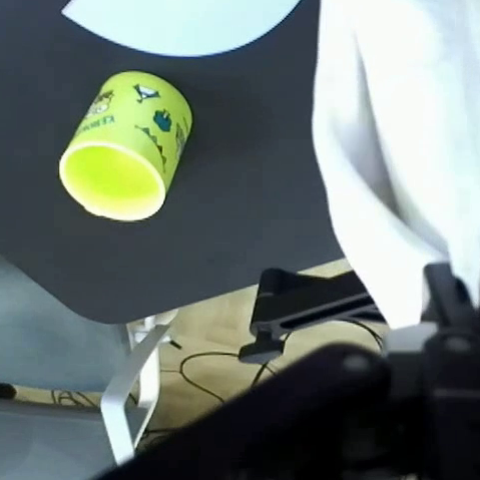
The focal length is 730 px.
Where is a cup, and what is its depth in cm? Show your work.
Position in the image: (128, 180)
Endpoints: (98, 214), (152, 75)
Apparent size = √((152 − 98)² + (214 − 75)²) = 149 px
Physical size ≈ 12.8 cm
Depth = focal length × physical size / apparent size = 730 × 12.8 / 149 = 62.7 cm
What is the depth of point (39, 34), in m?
0.62
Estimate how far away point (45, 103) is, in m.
0.68
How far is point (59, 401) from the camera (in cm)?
191.4
